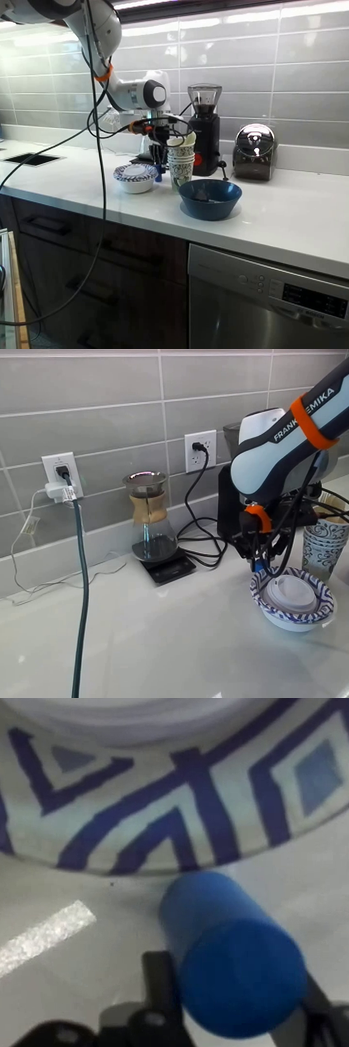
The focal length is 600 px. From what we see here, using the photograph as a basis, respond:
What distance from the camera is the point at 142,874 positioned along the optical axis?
0.442 feet

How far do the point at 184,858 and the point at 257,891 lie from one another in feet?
0.27

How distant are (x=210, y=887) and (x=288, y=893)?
4.6cm

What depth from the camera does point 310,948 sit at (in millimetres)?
217

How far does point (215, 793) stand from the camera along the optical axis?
0.14m

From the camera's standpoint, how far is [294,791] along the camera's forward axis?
13.2cm

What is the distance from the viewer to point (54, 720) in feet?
0.43

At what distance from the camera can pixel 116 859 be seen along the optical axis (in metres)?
0.13

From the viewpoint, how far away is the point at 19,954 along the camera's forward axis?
20.9 cm

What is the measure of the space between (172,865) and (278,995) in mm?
39

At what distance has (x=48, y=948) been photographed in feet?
0.69

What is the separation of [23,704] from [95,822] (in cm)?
2.9

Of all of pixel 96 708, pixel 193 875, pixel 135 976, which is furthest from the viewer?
pixel 135 976

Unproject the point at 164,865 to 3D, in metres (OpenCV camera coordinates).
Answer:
(-0.003, -0.001, 0.133)

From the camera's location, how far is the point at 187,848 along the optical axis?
132mm

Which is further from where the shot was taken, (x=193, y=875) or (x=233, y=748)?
(x=193, y=875)

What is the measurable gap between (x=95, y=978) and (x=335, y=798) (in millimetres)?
115

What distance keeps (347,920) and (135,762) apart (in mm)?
110

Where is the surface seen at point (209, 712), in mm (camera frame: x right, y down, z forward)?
(7, -34, 133)

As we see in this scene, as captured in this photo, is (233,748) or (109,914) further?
(109,914)

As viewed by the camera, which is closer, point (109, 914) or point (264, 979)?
point (264, 979)

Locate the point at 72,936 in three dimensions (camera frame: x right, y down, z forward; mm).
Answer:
(-36, 23, 208)

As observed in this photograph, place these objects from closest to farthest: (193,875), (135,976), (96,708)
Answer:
1. (96,708)
2. (193,875)
3. (135,976)
